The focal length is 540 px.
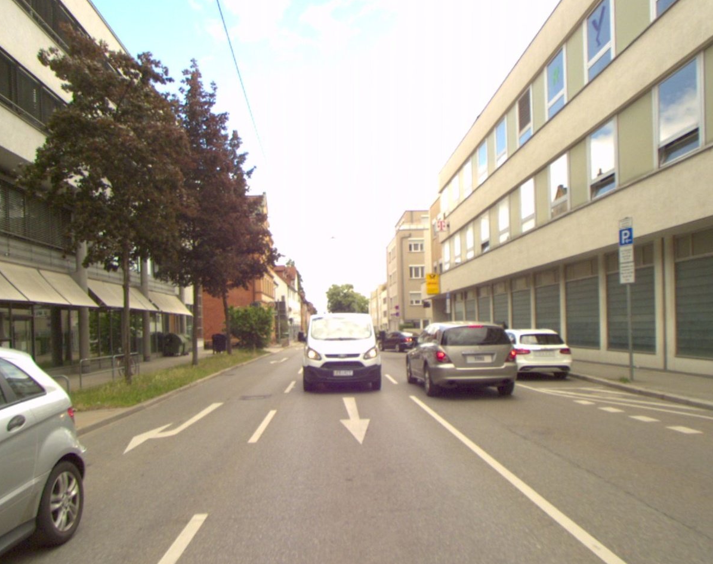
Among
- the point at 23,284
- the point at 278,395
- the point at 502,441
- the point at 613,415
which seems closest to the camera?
the point at 502,441

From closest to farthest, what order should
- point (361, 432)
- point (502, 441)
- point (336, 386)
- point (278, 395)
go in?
point (502, 441) < point (361, 432) < point (336, 386) < point (278, 395)

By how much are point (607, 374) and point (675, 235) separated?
4253mm

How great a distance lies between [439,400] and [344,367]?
256 centimetres

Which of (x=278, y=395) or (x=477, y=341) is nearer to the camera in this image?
(x=477, y=341)

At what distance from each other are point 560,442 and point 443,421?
234 cm

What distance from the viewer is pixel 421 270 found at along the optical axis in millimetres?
57221

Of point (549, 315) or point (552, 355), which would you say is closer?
point (552, 355)

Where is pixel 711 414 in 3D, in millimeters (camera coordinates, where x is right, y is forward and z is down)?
(6133, 9356, 2311)

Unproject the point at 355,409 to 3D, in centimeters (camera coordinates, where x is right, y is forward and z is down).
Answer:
(-2, 1091, 262)

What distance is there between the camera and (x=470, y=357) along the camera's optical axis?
10.9 m

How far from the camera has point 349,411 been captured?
1081cm

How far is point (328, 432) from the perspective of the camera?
862 cm

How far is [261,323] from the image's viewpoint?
38074 mm

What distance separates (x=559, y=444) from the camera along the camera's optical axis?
7.36 metres

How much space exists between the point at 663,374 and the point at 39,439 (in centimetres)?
1615

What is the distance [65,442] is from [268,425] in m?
5.31

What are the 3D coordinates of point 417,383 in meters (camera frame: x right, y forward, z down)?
(1.61, 14.11, 2.69)

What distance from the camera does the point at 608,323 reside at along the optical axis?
19239 millimetres

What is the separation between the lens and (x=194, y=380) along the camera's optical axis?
17.4m

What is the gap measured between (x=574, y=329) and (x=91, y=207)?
704 inches

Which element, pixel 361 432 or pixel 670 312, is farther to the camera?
pixel 670 312

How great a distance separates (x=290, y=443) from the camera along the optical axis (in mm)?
7895
